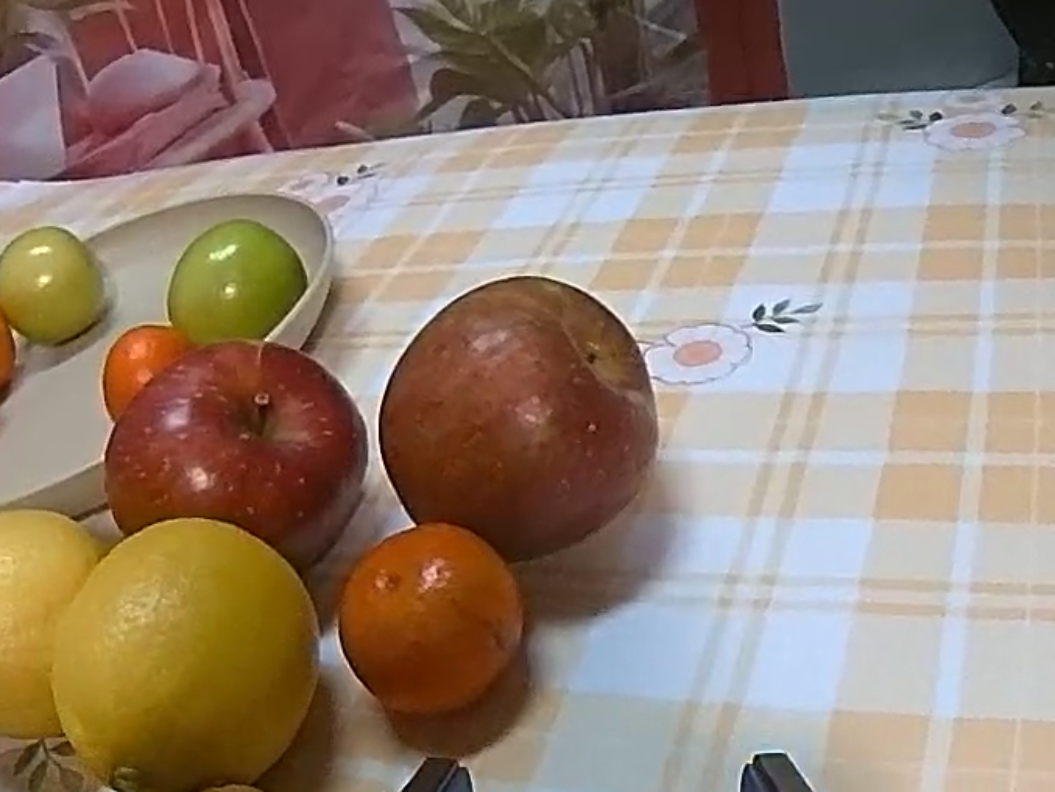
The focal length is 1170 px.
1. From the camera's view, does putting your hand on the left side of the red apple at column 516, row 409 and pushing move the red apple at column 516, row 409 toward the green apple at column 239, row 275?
No.
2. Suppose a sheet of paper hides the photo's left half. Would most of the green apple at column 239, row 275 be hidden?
Yes.
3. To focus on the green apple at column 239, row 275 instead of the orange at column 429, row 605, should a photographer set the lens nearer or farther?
Farther.
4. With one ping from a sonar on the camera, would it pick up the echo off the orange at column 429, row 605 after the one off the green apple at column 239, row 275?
No.
